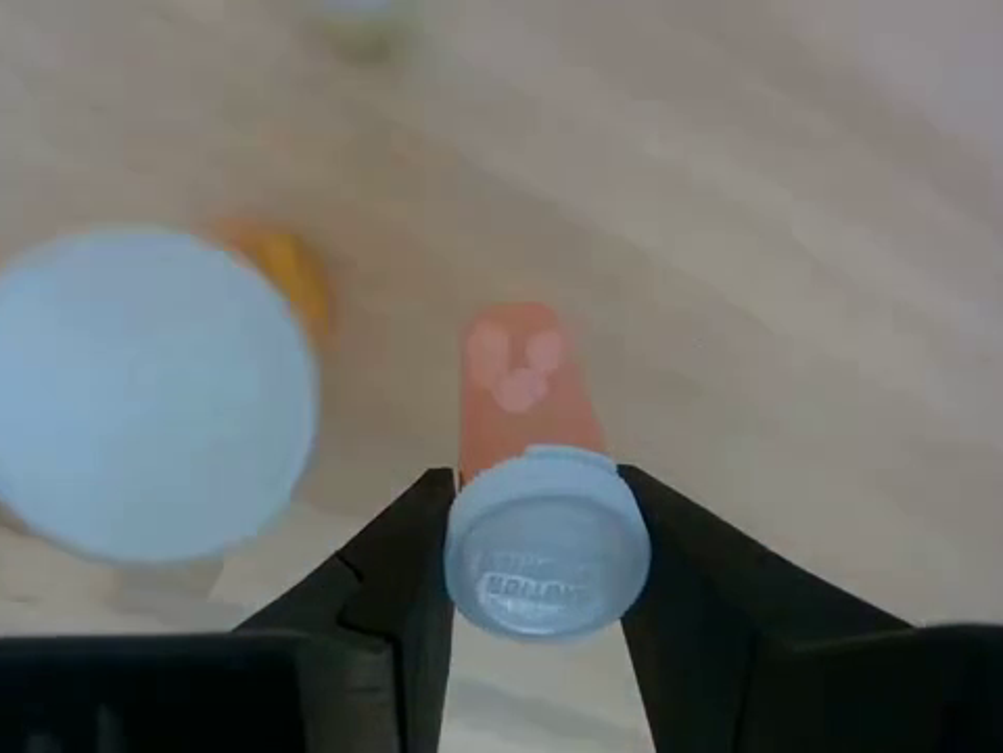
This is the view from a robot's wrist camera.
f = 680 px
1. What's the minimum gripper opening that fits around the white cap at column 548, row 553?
24 millimeters.
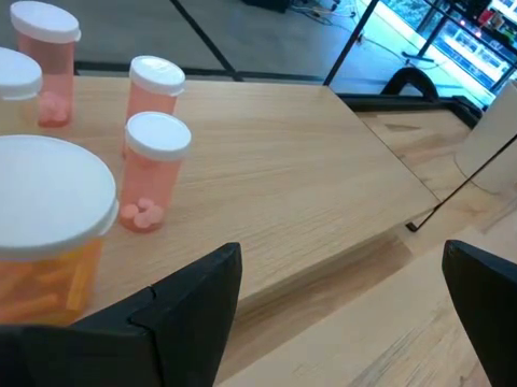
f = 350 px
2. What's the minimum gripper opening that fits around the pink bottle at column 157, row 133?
24 millimeters.
